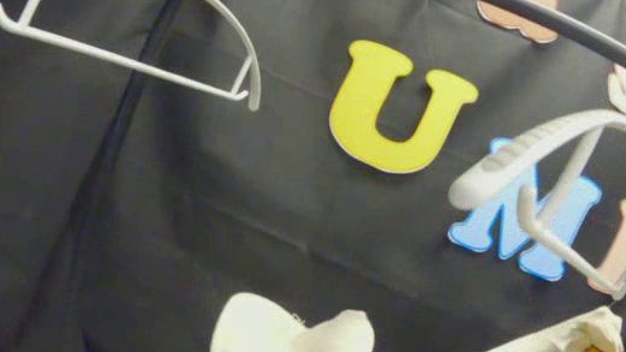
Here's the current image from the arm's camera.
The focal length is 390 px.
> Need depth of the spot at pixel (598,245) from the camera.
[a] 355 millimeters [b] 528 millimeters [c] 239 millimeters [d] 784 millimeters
[d] 784 millimeters
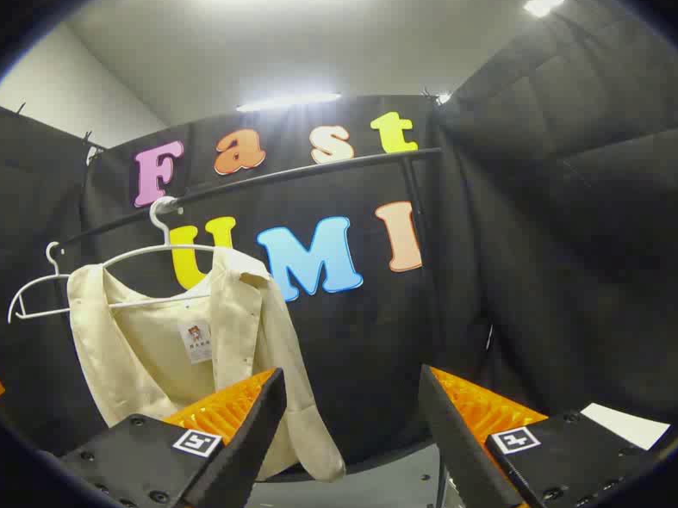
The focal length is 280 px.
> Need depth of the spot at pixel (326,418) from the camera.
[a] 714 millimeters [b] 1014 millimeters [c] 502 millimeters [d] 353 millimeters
[b] 1014 millimeters
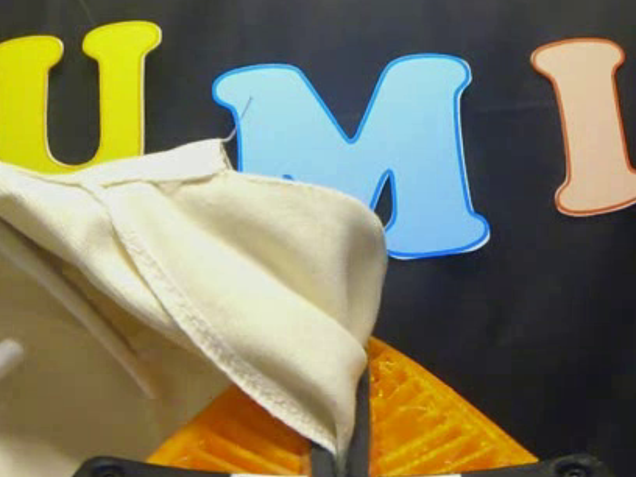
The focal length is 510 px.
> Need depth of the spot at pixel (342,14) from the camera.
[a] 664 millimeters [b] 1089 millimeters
[a] 664 millimeters
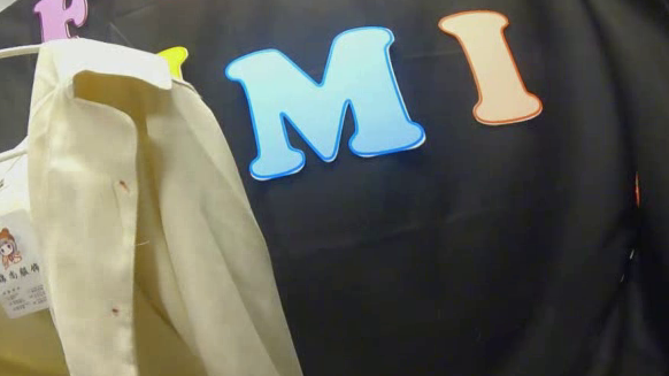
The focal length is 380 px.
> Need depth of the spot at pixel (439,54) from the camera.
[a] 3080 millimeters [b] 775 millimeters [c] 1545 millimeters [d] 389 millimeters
[b] 775 millimeters
